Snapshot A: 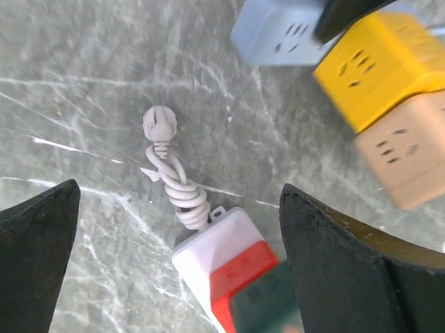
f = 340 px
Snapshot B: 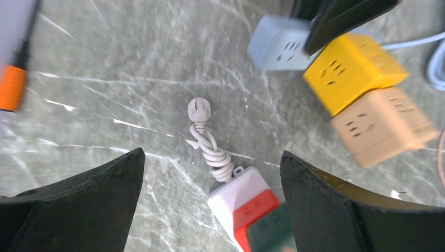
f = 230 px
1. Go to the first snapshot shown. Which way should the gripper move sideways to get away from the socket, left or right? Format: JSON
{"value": "left"}
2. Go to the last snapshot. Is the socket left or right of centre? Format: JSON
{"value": "right"}
